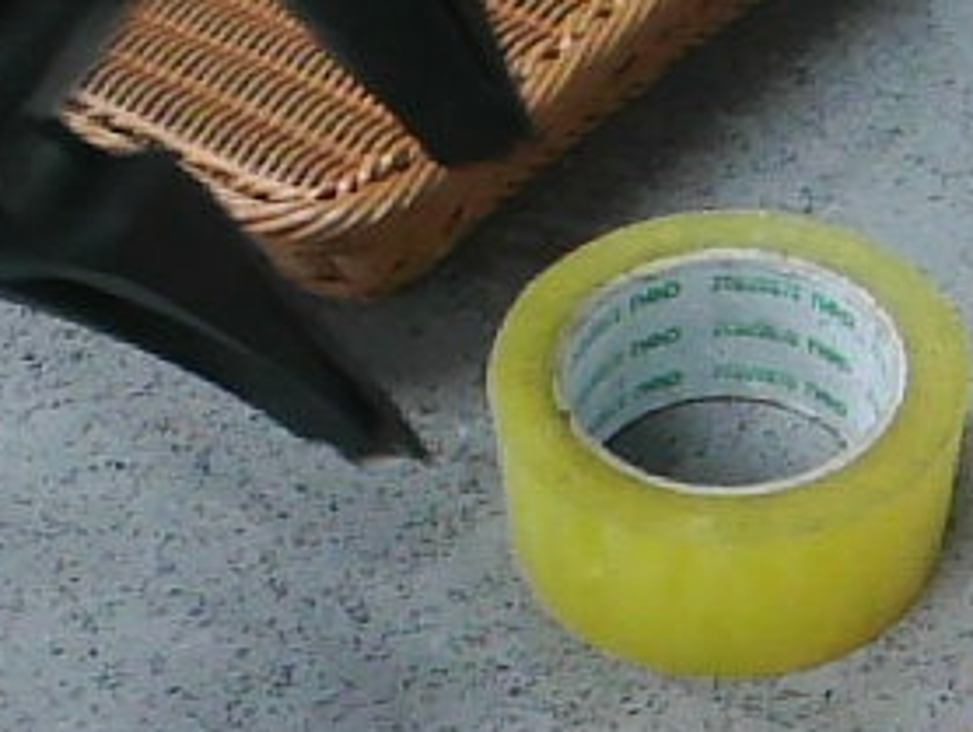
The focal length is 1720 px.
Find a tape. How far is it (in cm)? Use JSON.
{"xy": [768, 309], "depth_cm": 43.3}
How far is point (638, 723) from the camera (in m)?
0.40
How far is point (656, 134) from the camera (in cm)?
52.8
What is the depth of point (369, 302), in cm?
48.9
